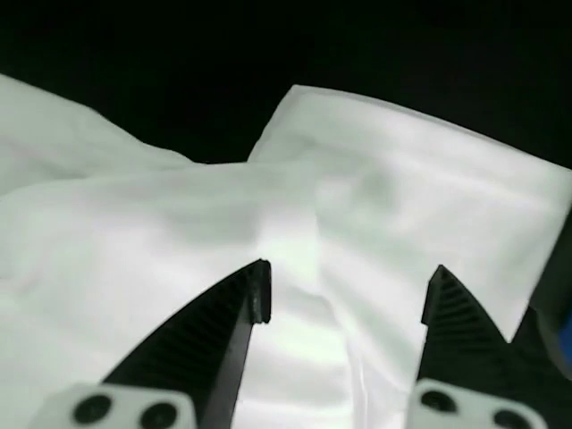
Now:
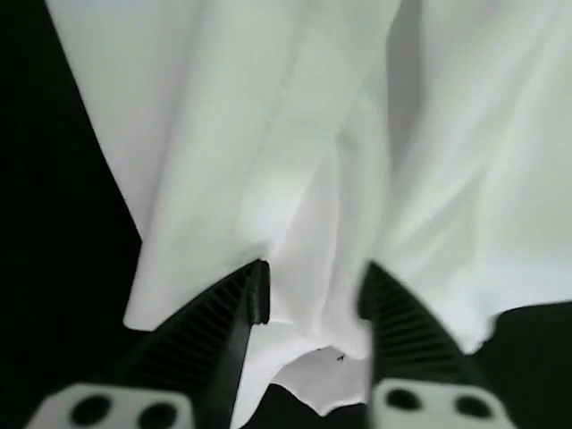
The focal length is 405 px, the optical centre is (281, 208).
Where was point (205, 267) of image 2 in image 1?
[26, 355]
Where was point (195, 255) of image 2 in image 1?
[13, 347]
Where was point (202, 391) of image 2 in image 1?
on the gripper
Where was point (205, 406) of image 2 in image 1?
on the gripper
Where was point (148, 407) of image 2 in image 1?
on the gripper
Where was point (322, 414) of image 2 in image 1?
out of view
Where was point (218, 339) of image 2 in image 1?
on the gripper
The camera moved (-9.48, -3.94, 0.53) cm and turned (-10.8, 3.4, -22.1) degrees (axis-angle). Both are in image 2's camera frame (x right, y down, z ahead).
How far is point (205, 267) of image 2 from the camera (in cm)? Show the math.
Match in image 1: (26, 355)
Lens distortion: small
With the camera's turn undone = (26, 355) rotated by (10.8, -3.4, 22.1) degrees = (-24, 169)
Disparity in x = -24 - 205 = -229 px
Pixels from centre = -24 - 281 = -305 px
Depth = (focal length * move right - pixels from centre * move ahead) / disparity = (405 * (-9.48) - (-305) * 0.53) / (-229) = (-3839.4 - (-161.65)) / (-229) = -3677.75 / (-229) = 16.1 cm
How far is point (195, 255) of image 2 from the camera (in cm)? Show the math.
Match in image 1: (13, 347)
Lens distortion: small
With the camera's turn undone = (13, 347) rotated by (10.8, -3.4, 22.1) degrees = (-35, 156)
Disparity in x = -35 - 195 = -230 px
Pixels from centre = -35 - 281 = -316 px
Depth = (focal length * move right - pixels from centre * move ahead) / disparity = (405 * (-9.48) - (-316) * 0.53) / (-230) = (-3839.4 - (-167.48)) / (-230) = -3671.92 / (-230) = 16.0 cm
